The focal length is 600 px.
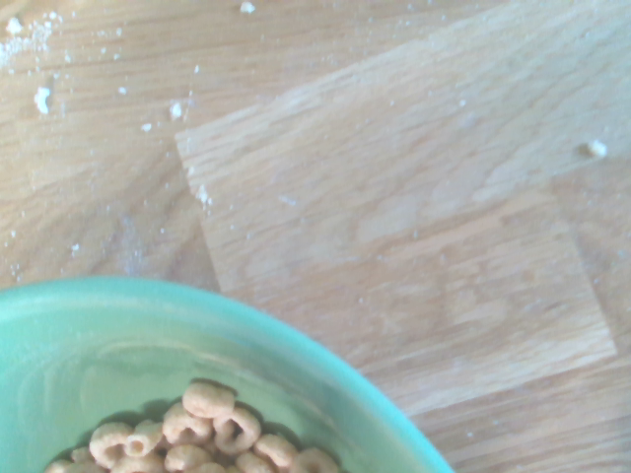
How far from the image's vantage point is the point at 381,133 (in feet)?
0.548

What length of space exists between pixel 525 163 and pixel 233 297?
88 mm

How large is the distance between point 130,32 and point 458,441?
15.0 centimetres

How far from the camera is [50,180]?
0.182 m

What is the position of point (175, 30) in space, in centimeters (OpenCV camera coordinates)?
(-4.2, -6.0, 18.0)

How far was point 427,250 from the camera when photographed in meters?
0.162

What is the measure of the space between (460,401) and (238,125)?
0.322ft

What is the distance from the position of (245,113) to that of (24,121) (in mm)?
70

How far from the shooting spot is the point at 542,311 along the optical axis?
156 mm

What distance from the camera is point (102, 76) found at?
182 mm

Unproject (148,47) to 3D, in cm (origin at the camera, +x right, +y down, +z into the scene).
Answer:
(-5.1, -5.5, 18.1)

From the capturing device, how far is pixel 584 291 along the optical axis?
0.508 ft

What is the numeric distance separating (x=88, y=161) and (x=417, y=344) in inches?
4.34

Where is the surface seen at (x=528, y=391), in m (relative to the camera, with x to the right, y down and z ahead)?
(0.055, 0.042, 0.155)

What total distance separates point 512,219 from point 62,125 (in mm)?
134

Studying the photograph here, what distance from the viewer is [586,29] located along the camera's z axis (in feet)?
0.524

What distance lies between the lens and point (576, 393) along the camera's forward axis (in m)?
0.153

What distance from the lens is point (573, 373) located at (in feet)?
0.504
